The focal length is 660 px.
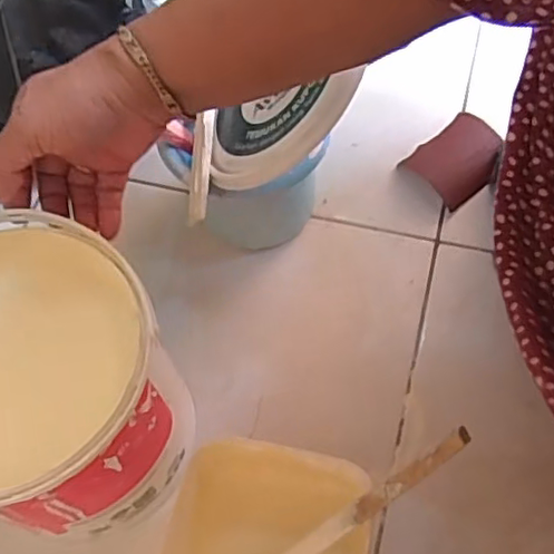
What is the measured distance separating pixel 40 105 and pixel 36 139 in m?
0.02

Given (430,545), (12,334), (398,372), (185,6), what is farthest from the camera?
(398,372)

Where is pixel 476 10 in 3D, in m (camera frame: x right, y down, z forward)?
(0.106, -0.141, 0.349)

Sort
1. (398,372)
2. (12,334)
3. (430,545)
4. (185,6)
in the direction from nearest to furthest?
1. (185,6)
2. (12,334)
3. (430,545)
4. (398,372)

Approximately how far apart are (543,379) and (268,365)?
0.867 ft

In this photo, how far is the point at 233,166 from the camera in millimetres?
508

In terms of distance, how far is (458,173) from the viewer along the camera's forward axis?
64.7 cm

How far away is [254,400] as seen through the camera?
1.834 ft

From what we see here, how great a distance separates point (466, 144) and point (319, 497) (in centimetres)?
38.2

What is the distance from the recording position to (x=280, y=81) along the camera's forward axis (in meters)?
0.41

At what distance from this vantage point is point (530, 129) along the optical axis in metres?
0.47

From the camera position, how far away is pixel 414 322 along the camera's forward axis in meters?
0.59

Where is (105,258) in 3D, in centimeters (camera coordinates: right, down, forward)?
(-11.1, -1.1, 44.1)

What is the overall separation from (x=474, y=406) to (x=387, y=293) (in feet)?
0.43

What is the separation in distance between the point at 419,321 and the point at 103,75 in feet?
1.11

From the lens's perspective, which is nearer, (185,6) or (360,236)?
(185,6)

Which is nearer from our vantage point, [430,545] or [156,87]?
[156,87]

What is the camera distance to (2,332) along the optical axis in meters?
0.43

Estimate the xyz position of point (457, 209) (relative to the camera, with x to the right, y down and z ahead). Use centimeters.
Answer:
(17.8, -6.6, 63.6)

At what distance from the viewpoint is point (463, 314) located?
586 millimetres

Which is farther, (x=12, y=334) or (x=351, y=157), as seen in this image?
(x=351, y=157)

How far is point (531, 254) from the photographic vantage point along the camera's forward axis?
1.512 ft

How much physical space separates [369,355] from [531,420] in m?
0.15
